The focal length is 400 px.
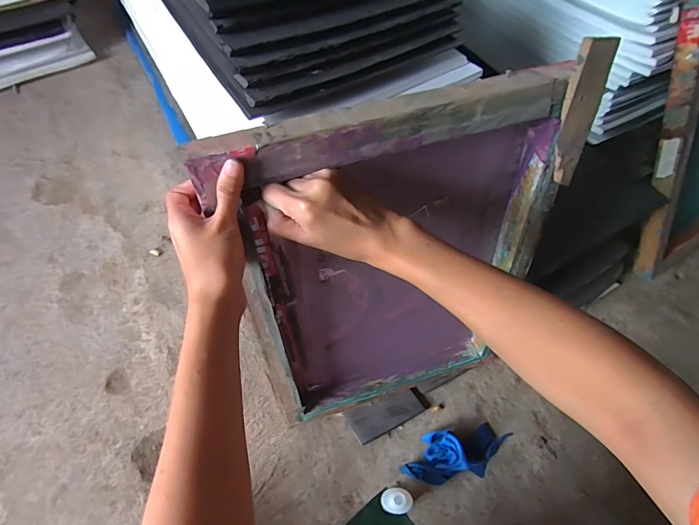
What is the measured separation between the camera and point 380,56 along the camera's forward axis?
1.558 ft

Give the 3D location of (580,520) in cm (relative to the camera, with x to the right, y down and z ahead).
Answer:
(33.8, 37.8, 58.2)

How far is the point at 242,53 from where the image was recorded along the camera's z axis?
1.356ft

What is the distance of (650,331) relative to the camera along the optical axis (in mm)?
726

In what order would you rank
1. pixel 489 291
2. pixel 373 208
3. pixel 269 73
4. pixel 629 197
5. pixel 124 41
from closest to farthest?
pixel 489 291, pixel 373 208, pixel 269 73, pixel 629 197, pixel 124 41

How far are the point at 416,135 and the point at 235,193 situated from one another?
155 mm

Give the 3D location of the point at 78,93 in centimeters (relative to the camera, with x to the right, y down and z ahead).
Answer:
(-72.2, -44.6, 108.0)

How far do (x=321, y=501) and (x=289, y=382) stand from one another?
200mm

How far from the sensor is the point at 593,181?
2.367 feet

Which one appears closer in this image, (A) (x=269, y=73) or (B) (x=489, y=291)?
(B) (x=489, y=291)

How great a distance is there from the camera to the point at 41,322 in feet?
2.332

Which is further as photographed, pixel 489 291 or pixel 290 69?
pixel 290 69

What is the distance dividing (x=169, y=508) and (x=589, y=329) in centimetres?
27.7

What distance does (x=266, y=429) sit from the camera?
62.2cm

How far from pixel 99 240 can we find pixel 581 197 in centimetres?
93.1

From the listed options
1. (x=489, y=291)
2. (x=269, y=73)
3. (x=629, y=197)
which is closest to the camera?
(x=489, y=291)

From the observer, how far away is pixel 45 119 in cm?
101.2

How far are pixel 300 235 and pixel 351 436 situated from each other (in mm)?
423

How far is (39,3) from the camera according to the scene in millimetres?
1057

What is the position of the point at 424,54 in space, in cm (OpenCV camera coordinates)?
(9.1, -25.2, 50.9)

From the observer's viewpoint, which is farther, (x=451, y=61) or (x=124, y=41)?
(x=124, y=41)

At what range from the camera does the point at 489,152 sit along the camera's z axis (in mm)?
431

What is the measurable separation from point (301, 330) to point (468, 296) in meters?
0.267
